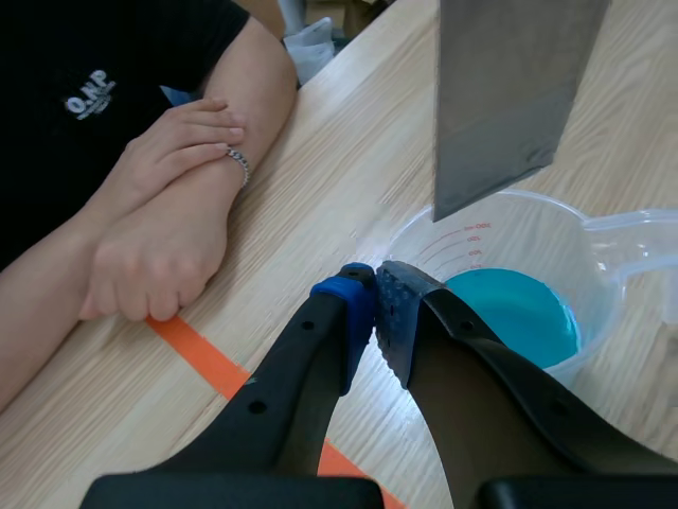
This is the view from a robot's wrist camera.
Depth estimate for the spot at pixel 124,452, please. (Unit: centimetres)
~26.5 centimetres
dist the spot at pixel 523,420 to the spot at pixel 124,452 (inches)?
~11.0 inches
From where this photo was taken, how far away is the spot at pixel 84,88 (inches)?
~15.9 inches
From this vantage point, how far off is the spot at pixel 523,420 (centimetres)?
~6.5 centimetres
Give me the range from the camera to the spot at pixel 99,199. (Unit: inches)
~13.6 inches
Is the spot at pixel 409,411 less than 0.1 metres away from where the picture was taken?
no
